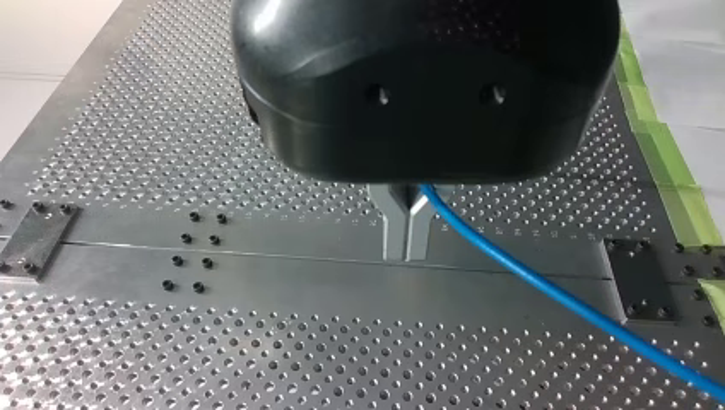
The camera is 439 millimetres above the table.
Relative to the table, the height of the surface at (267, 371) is 0 millimetres.
